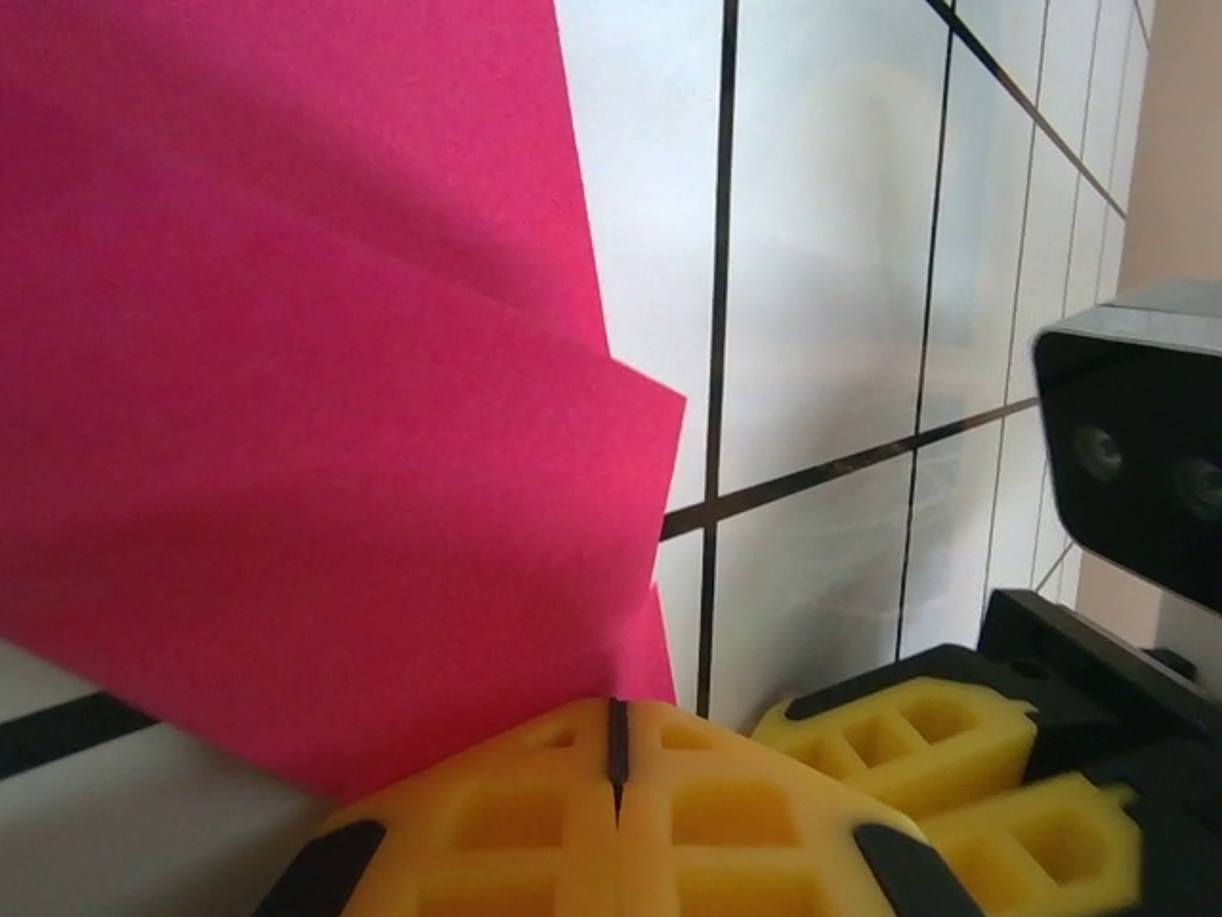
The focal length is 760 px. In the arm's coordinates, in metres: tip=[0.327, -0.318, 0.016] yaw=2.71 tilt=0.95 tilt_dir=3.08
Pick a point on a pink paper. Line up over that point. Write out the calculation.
Pink paper: pixel (329, 511)
Where the gripper would land: (577, 721)
Offset right in the image ≈ -0.037 m
Offset up in the image ≈ 0.035 m
Image right, in the arm's axes = (cos(yaw), sin(yaw)) = (cos(2.71), sin(2.71)) = (-0.908, 0.418)
Image up, in the arm's axes = (-sin(yaw), cos(yaw)) = (-0.418, -0.908)
Move = offset right × image right + offset up × image up = -0.037 × (-0.908, 0.418) + 0.035 × (-0.418, -0.908) = (0.019, -0.047) m
Target = tip + move = (0.327, -0.318) + (0.019, -0.047) = (0.346, -0.365) m
Distance to move = √(0.019² + (-0.047)²) = 0.051 m
Already lined up (within 0.02 m)? 0.051 ≥ 0.02, so no
